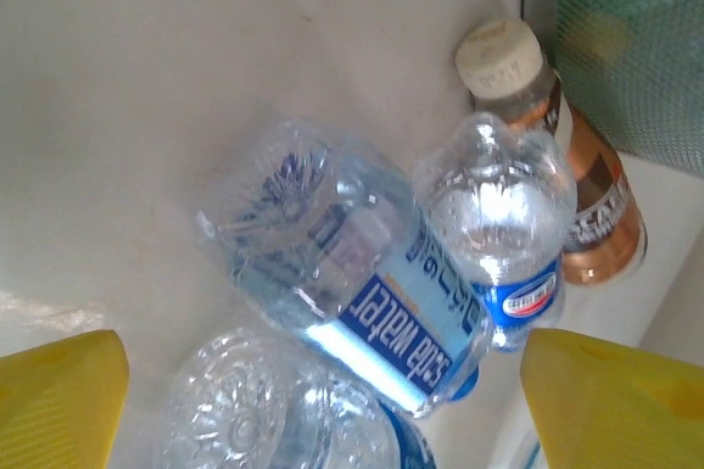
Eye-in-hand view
Is it true that the brown-labelled bottle seen at (504, 70) is anywhere but the left half of the image? Answer: yes
From the camera's view, would pushing the brown-labelled bottle seen at (504, 70) on its left side make it slide toward the blue-labelled bottle seen at (318, 228)? Answer: no
If a function returns true when its first argument is nearer the camera, does `check(the blue-labelled bottle seen at (318, 228), the brown-labelled bottle seen at (504, 70))` return true? Answer: yes
Flicking between left and right images of a stereo camera here, which would appear to jump less: the brown-labelled bottle seen at (504, 70) or the blue-labelled bottle seen at (318, 228)? Answer: the brown-labelled bottle
